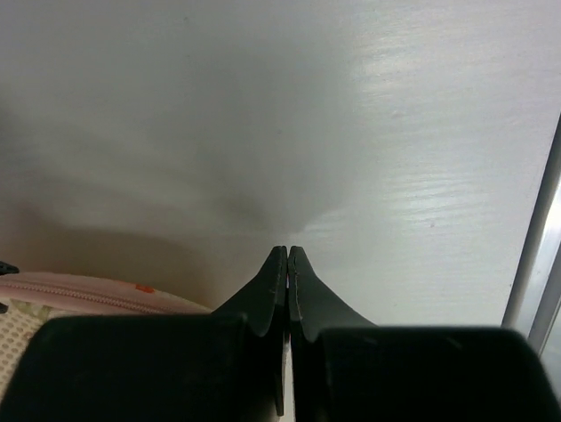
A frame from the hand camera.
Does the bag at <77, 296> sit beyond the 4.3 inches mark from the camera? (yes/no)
yes
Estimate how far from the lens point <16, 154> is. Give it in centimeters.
14.6 centimeters
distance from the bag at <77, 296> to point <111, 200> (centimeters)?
4.2 centimeters
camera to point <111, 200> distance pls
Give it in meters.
0.155 meters
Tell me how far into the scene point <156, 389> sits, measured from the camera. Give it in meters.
0.030 meters
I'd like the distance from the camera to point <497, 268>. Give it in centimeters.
15.9 centimeters
